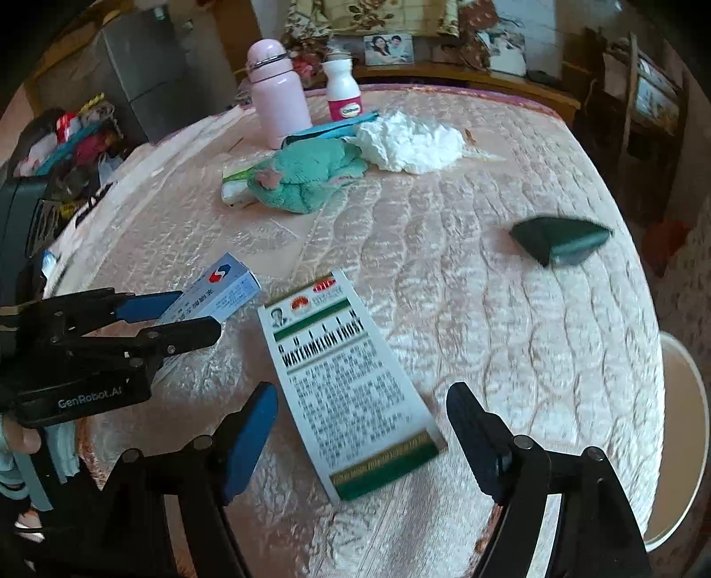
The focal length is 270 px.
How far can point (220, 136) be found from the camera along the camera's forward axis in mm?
456

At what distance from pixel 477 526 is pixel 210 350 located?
18.4 cm

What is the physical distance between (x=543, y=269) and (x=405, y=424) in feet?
0.457

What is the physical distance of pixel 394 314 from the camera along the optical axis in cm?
15.5

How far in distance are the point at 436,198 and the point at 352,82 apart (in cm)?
24.5

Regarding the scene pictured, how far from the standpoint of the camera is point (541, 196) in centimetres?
19.7

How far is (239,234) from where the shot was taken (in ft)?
0.728

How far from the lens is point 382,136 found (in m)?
0.209

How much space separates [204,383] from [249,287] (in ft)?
0.222

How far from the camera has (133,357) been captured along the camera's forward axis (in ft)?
0.289

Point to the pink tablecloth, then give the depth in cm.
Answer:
(511,311), 14.4 cm

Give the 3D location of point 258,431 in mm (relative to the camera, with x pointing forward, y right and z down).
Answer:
(91, -37, 44)

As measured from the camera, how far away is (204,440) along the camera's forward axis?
0.234ft

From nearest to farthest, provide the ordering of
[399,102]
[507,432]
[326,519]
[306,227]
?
[507,432]
[326,519]
[306,227]
[399,102]

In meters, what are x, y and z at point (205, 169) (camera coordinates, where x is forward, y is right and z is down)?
(0.347, -0.246, -0.235)

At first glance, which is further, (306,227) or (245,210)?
(245,210)

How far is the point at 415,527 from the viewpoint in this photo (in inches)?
3.70

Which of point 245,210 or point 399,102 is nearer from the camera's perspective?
point 245,210
